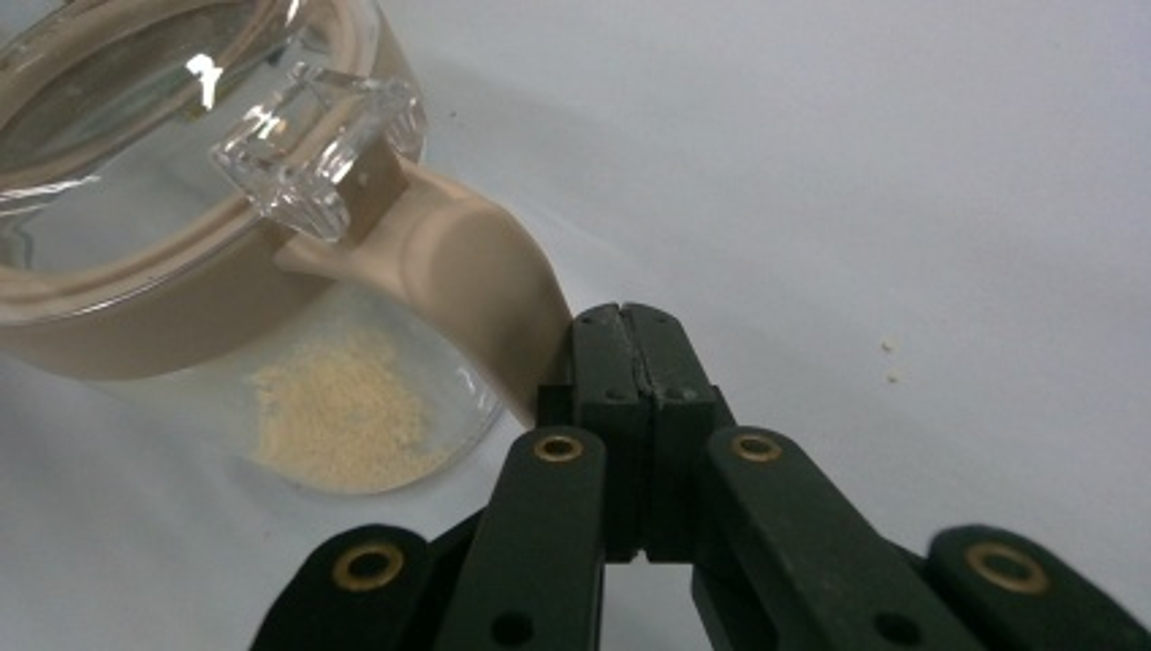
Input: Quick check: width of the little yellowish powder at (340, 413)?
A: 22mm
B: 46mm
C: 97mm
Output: B
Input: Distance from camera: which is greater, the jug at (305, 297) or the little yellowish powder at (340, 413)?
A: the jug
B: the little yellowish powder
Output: B
